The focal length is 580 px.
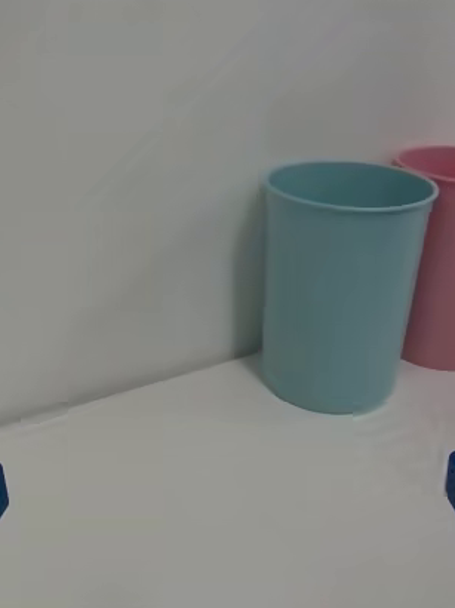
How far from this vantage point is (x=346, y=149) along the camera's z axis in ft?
2.112

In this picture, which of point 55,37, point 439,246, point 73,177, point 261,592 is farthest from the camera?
point 439,246

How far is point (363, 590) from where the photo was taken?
40.5cm

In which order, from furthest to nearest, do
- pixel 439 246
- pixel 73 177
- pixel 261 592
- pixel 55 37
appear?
pixel 439 246 > pixel 73 177 > pixel 55 37 > pixel 261 592

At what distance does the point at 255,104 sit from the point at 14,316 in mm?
309

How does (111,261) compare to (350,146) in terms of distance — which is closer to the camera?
(111,261)

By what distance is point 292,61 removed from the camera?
1.870 feet

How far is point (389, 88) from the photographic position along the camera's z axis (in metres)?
0.636

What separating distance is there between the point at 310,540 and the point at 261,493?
0.064 meters

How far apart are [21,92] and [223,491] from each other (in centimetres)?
37.2

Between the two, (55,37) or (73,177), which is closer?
(55,37)

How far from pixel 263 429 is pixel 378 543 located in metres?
0.165

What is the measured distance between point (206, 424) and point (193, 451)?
0.042 metres

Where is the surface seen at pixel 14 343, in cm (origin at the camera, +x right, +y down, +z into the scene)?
(-20.5, 3.8, 56.1)

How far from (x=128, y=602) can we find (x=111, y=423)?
0.687 ft

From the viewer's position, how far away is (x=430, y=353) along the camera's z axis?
66.7 cm

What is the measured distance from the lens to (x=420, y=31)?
24.60 inches

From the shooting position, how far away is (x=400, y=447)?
55.0 cm

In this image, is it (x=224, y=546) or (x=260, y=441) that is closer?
(x=224, y=546)

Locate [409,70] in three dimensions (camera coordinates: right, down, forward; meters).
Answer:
(0.200, -0.257, 0.638)

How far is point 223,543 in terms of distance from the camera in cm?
44.7

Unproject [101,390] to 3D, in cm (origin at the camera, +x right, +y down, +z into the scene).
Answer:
(-13.6, 9.4, 63.0)

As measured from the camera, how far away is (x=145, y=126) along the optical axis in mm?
531
